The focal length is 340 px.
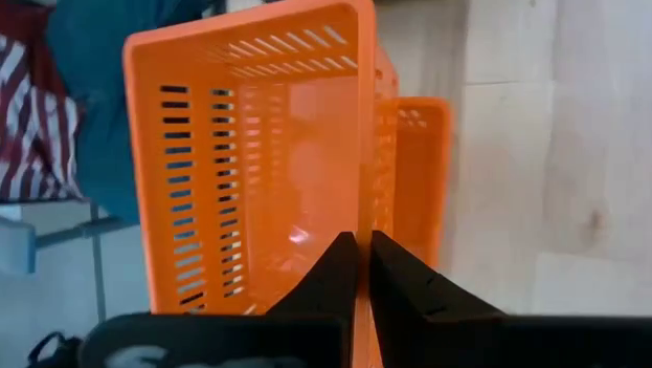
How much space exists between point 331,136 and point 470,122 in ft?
0.309

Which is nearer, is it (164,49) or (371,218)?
(371,218)

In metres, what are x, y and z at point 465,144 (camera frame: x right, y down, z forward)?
(0.085, -0.024, 0.208)

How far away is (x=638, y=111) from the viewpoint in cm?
17.0

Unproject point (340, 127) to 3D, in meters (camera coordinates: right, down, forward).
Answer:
(0.007, -0.027, 0.165)

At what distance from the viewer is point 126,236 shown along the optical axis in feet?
4.331

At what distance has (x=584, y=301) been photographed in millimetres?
189

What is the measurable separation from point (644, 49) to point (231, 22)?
196 mm

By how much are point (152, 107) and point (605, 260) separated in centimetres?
24.3

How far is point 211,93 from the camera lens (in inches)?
6.69

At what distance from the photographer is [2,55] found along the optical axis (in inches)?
20.88

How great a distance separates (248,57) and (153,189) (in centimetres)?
7.2

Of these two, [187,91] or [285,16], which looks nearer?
[285,16]

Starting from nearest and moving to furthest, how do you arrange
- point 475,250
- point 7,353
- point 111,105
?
point 475,250 → point 111,105 → point 7,353

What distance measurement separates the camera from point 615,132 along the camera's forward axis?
175mm

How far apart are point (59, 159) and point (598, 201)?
0.740 meters

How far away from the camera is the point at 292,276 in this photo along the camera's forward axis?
0.189 metres

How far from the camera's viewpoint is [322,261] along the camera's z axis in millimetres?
81

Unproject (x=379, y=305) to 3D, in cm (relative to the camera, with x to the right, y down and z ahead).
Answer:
(1.3, 3.1, 8.5)

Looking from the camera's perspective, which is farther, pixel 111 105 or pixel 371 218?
pixel 111 105

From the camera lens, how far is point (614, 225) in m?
0.179

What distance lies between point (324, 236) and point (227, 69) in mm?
96

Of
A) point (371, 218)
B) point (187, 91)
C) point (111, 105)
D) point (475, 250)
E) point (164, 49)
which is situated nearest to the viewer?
point (371, 218)
